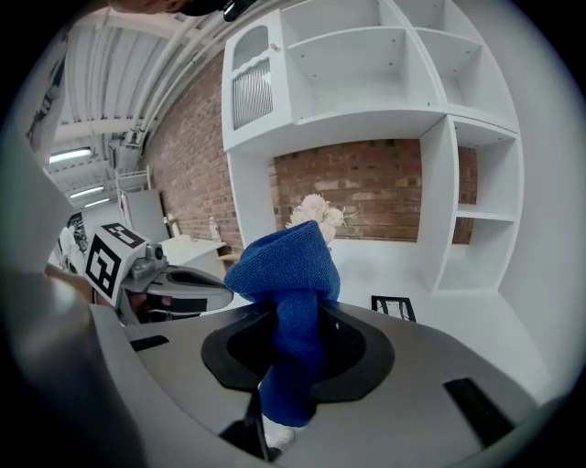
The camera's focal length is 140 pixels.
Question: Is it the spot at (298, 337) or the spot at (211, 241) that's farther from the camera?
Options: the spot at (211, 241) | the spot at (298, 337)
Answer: the spot at (211, 241)

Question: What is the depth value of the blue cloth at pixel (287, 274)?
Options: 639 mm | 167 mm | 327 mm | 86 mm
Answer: 86 mm

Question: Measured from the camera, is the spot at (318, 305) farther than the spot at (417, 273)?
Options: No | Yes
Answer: No

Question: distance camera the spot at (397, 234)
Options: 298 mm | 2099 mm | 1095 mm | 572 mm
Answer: 572 mm

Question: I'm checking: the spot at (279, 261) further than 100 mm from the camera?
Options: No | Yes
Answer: No

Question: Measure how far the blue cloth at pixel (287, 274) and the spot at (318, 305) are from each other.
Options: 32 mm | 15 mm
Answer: 32 mm

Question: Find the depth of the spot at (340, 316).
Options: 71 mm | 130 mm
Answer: 71 mm

